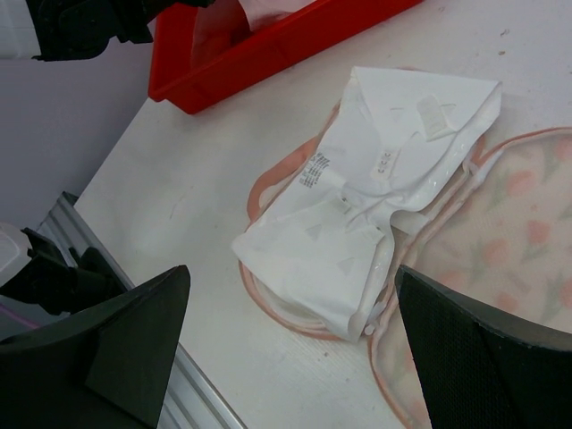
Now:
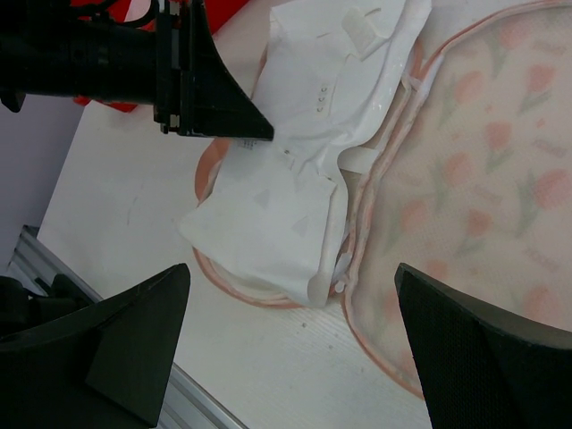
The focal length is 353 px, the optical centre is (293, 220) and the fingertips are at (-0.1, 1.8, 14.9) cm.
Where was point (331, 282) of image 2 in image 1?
[365, 323]
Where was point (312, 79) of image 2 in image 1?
[378, 143]
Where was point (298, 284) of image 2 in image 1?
[340, 318]
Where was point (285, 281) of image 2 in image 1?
[327, 313]
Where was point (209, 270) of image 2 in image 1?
[251, 286]
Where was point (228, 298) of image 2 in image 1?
[264, 316]
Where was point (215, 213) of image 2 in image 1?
[268, 237]
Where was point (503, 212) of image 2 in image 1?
[529, 301]
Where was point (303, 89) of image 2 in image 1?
[368, 148]
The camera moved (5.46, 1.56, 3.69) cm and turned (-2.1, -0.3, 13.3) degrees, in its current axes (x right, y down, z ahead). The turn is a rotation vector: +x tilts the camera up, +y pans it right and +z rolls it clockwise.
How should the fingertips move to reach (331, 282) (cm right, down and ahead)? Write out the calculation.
In image 1: (365, 323)
Lens distortion: small
Without the rotation = (365, 323) rotated by (2.1, 0.3, -13.3) degrees = (386, 290)
Parallax in x = 386 - 331 = 55 px
Pixels from centre = 386 - 293 = 93 px
Depth = (focal length × move right - pixels from centre × move ahead) / parallax = (353 × 5.46 - 93 × 3.69) / 55 = (1927.38 - 343.17) / 55 = 1584.21 / 55 = 28.8 cm
Right of the camera = (x - centre x) × depth / focal length = (331 - 293) × 28.8 / 353 = 3.1 cm
Down from the camera = (y - centre y) × depth / focal length = (282 - 220) × 28.8 / 353 = 5.1 cm
Offset = (right, down, depth) - fingertips = (3.1, 5.1, 28.8) - (-0.1, 1.8, 14.9) = (3.2, 3.3, 13.9) cm
Is that point where the fingertips would close? no
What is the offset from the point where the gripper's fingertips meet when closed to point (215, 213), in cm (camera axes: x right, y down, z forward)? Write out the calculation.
In image 1: (268, 237)
Lens distortion: small
Without the rotation = (268, 237) rotated by (2.1, 0.3, -13.3) degrees = (273, 229)
Parallax in x = 273 - 215 = 58 px
Pixels from centre = 273 - 293 = -20 px
Depth = (focal length × move right - pixels from centre × move ahead) / parallax = (353 × 5.46 - (-20) × 3.69) / 58 = (1927.38 - (-73.8)) / 58 = 2001.18 / 58 = 34.5 cm
Right of the camera = (x - centre x) × depth / focal length = (215 - 293) × 34.5 / 353 = -7.6 cm
Down from the camera = (y - centre y) × depth / focal length = (213 - 220) × 34.5 / 353 = -0.7 cm
Offset = (right, down, depth) - fingertips = (-7.6, -0.7, 34.5) - (-0.1, 1.8, 14.9) = (-7.5, -2.5, 19.6) cm
Is that point where the fingertips would close? no
